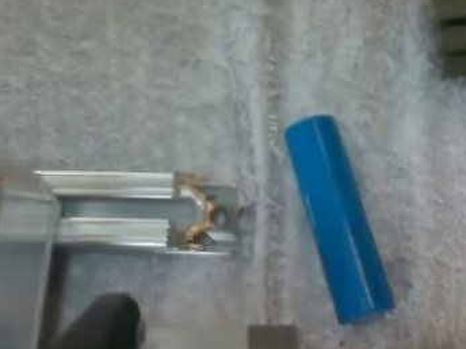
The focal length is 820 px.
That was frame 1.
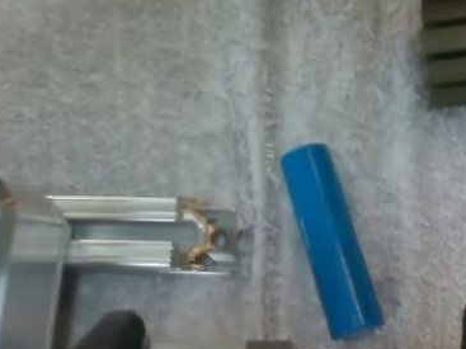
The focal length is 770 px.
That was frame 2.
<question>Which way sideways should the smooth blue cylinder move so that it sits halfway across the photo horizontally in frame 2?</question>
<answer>left</answer>
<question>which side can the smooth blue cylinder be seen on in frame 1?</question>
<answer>right</answer>
